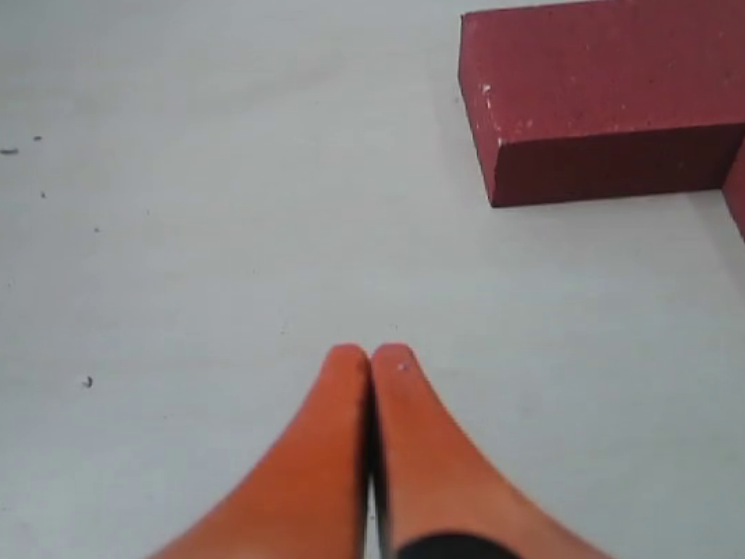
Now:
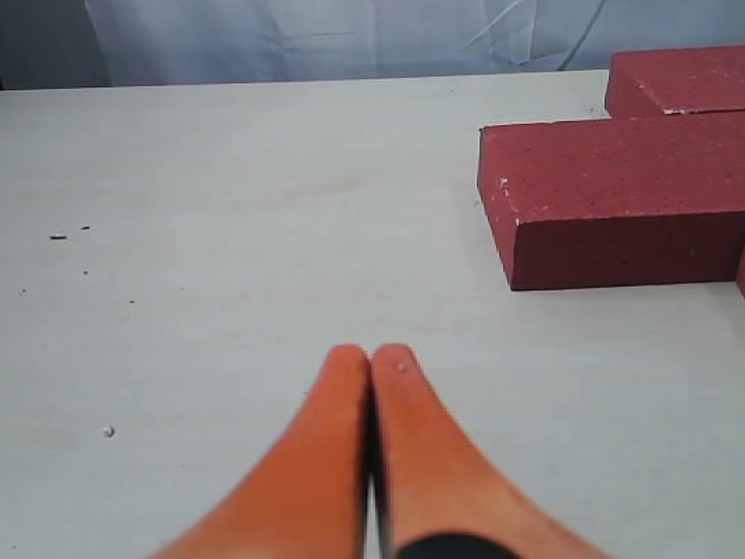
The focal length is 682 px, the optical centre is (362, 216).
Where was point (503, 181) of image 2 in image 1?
[486, 88]
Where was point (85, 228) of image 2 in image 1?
[37, 139]
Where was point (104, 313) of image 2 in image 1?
[68, 244]
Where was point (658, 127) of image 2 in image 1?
[655, 10]
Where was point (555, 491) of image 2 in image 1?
[528, 430]
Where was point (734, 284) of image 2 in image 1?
[719, 193]
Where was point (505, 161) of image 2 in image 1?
[488, 62]
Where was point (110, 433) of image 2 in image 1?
[88, 383]
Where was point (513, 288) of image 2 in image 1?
[494, 206]
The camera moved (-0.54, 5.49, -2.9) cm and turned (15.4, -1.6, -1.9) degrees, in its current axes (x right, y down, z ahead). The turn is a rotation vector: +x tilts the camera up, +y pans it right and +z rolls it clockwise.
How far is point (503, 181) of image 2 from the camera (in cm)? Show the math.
Match in image 1: (486, 88)
Lens distortion: small
Corrected for the turn = (486, 88) rotated by (-15.4, 1.6, 1.9) degrees = (505, 277)
Parallax in y = 277 − 181 = 96 px
Pixels from centre = 277 − 216 = 61 px
Depth = (focal length × move down − pixels from centre × move ahead) / parallax = (682 × 5.49 − 61 × (-2.9)) / 96 = (3744.18 − (-176.9)) / 96 = 3921.08 / 96 = 40.8 cm
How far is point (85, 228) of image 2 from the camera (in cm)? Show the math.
Match in image 1: (37, 139)
Lens distortion: small
Corrected for the turn = (37, 139) rotated by (-15.4, 1.6, 1.9) degrees = (59, 313)
Parallax in y = 313 − 228 = 85 px
Pixels from centre = 313 − 216 = 97 px
Depth = (focal length × move down − pixels from centre × move ahead) / parallax = (682 × 5.49 − 97 × (-2.9)) / 85 = (3744.18 − (-281.3)) / 85 = 4025.48 / 85 = 47.4 cm
